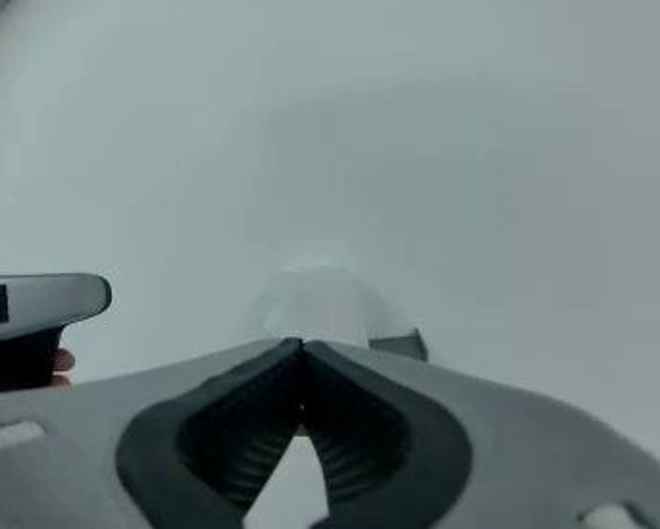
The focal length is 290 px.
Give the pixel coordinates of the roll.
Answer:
(316,293)

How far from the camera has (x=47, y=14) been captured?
0.463m

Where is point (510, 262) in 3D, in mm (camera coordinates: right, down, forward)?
(229, 5, 348)

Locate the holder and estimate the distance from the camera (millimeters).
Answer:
(399, 343), 349 millimeters

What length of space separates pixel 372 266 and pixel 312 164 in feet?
0.515

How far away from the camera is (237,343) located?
40.6cm

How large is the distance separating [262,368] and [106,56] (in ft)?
2.455

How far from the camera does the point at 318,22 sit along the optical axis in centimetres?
35.9

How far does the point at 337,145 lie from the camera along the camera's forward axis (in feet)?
1.211

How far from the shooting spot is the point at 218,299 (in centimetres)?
40.7

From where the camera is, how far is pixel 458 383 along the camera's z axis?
0.276 ft

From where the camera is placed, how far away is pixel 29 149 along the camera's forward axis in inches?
18.51

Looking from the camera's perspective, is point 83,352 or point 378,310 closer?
point 378,310

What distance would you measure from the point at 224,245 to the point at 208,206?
0.064 m

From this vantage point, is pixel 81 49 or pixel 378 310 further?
pixel 81 49

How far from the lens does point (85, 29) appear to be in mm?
430

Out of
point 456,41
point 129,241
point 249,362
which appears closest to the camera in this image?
point 249,362

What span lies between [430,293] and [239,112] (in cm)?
37.4

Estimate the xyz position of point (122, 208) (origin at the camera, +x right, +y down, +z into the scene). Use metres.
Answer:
(-0.363, -0.085, 0.426)
